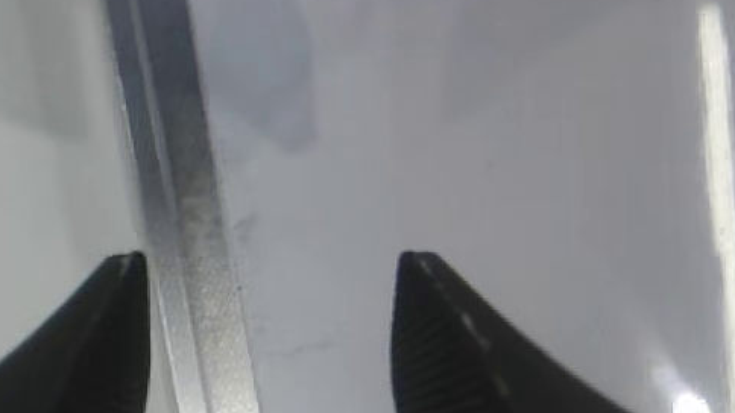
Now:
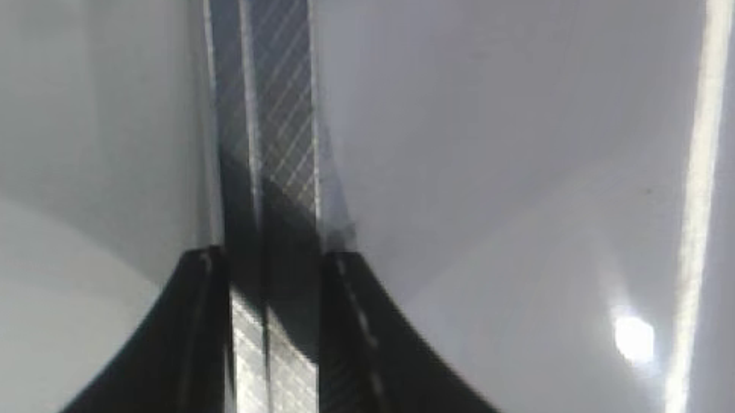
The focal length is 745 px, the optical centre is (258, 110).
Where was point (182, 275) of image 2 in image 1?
on the gripper
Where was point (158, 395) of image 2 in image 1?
on the gripper
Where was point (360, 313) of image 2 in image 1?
on the gripper
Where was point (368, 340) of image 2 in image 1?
on the gripper
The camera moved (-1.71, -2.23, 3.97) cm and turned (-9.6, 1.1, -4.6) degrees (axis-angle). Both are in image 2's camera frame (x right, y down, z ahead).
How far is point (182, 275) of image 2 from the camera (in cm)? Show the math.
Match in image 1: it moves with the camera, so can't triangulate
Depth by eye ≈ 10.6 cm
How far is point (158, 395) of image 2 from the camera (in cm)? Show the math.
Match in image 1: it moves with the camera, so can't triangulate
Depth by eye ≈ 7.8 cm
